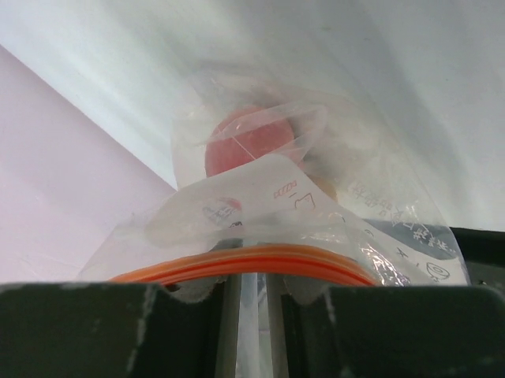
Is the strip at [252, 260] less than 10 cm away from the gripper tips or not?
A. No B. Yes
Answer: B.
